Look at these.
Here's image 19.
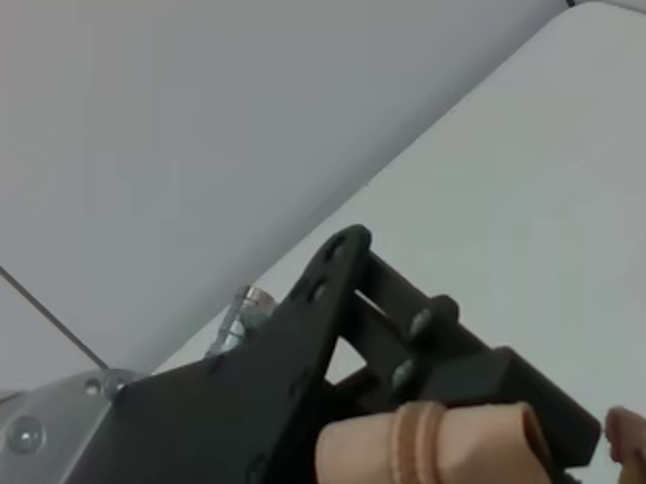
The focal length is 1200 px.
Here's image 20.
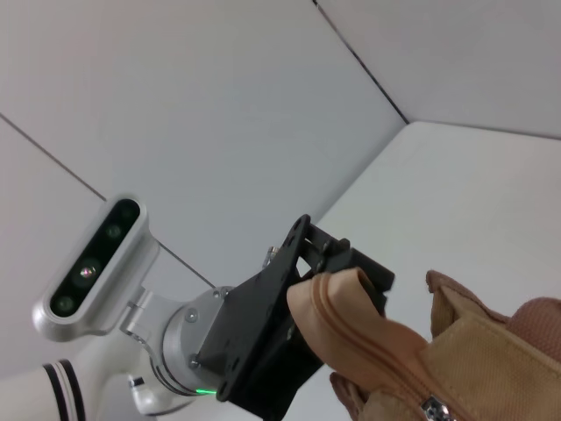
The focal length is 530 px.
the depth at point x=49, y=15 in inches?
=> 25.7 in.
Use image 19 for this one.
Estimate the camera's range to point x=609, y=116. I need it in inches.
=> 27.2 in.
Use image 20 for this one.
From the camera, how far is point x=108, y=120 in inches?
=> 27.7 in.
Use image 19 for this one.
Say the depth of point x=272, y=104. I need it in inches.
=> 30.7 in.
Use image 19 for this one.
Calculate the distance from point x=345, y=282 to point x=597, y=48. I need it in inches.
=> 23.5 in.
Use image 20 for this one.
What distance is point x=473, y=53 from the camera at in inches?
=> 23.0 in.
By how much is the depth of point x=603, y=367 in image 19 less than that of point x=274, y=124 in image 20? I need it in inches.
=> 9.4 in.
